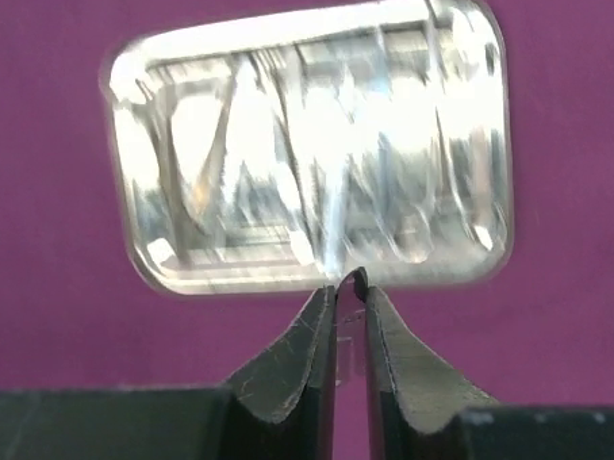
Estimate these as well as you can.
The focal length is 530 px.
* **pixel (54, 341) observed depth:** 40.9 cm
* **range to pixel (275, 332):** 35.8 cm
* **distance camera to pixel (281, 260):** 34.8 cm
* **pixel (202, 200) observed depth:** 35.8 cm
* **point-to-point distance pixel (202, 200)–pixel (269, 290):** 7.4 cm
